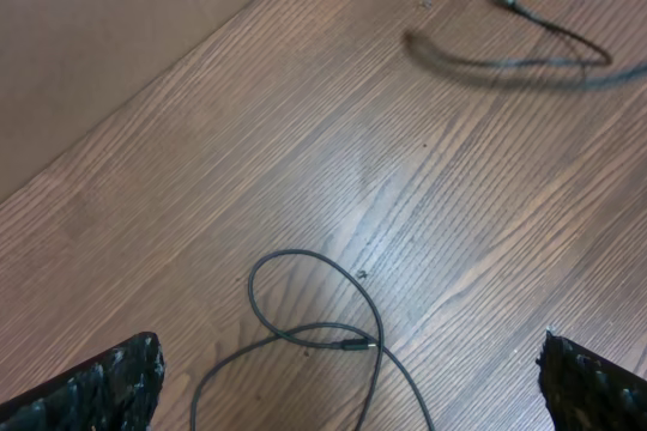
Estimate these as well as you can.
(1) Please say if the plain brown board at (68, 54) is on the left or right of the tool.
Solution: Left, no doubt.
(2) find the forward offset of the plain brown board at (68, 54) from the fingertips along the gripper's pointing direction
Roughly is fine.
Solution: About 29 cm.
